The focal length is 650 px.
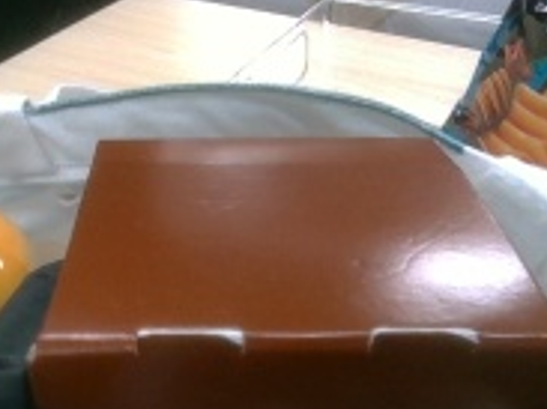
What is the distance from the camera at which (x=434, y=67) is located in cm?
54.0

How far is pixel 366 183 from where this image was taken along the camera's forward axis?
0.326ft

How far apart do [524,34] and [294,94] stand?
0.195m

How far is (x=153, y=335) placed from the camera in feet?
0.216

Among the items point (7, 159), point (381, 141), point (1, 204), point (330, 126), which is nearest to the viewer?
point (381, 141)

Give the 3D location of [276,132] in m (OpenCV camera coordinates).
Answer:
(0.000, -0.021, 0.198)

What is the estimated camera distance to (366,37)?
0.587 meters

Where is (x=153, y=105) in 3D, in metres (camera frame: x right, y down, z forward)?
(-0.037, -0.030, 0.200)

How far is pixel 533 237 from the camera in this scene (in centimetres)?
16.1

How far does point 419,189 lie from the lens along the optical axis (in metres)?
0.099

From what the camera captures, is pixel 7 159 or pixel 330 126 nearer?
pixel 330 126

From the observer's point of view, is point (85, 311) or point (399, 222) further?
point (399, 222)

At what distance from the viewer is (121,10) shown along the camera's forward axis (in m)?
0.651

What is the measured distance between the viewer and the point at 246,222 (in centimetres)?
8.7

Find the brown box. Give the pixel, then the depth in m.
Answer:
(291, 347), 0.067 m

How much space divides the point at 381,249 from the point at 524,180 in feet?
0.287

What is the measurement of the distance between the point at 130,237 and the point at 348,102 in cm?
11.1

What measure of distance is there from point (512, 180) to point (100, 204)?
106mm
